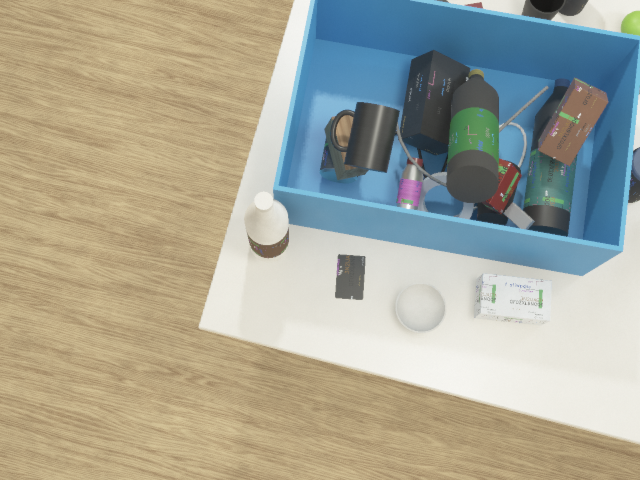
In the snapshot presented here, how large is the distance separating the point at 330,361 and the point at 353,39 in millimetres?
643

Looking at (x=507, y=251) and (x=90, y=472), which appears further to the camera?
(x=90, y=472)

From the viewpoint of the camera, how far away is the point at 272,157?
5.732 ft

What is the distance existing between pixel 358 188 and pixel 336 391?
979mm

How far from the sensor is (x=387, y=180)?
5.705 ft

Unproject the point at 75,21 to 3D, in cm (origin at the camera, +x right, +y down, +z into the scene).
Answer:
(-77.1, -68.9, 279.7)

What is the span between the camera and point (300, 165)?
1742mm

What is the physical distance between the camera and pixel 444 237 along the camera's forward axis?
1.609m

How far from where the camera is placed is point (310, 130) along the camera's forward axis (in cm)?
175.9

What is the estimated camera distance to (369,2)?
1.624m

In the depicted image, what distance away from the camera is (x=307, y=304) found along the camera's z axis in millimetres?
1682

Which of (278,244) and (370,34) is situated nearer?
(278,244)

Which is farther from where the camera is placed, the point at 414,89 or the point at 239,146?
the point at 239,146

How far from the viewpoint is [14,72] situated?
9.030ft

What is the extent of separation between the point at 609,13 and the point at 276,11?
1257mm

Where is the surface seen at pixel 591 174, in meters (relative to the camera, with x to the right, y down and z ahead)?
(0.533, -0.129, 1.740)

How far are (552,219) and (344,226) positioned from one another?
1.261ft

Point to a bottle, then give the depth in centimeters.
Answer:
[267,228], 149.1 centimeters
